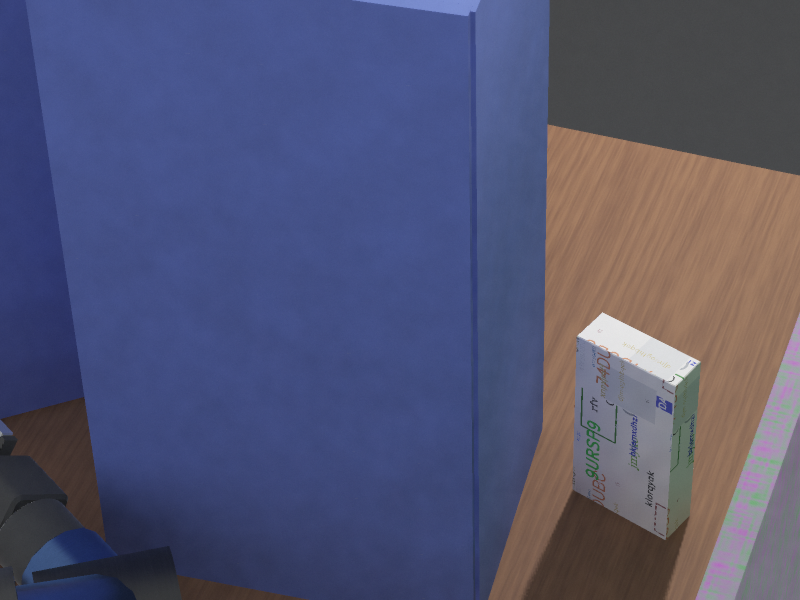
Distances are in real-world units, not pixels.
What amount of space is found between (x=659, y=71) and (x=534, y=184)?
1752 mm

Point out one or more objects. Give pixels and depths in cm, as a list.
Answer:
- box (635, 425): 211.0 cm

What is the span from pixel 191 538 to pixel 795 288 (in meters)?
0.628

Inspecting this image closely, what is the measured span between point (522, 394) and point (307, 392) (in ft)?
0.770

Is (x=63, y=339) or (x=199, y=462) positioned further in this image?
(x=63, y=339)

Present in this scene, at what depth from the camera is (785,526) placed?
1.583m

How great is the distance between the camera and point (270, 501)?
2.064 metres

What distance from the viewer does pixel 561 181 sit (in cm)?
251.3

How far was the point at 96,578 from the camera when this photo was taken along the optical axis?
6.455ft

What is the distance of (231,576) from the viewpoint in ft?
7.018

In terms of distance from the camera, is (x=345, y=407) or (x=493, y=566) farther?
(x=493, y=566)

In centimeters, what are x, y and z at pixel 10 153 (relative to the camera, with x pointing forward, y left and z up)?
(211.0, 31.2, 11.7)

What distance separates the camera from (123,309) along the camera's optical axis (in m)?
1.962

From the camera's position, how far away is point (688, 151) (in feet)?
11.846

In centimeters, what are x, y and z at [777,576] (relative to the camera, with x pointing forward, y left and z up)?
(160.0, -22.9, -16.8)

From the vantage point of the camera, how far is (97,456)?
2083 millimetres

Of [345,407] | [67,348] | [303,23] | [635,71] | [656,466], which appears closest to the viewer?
[303,23]

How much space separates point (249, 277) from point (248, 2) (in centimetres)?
24.8
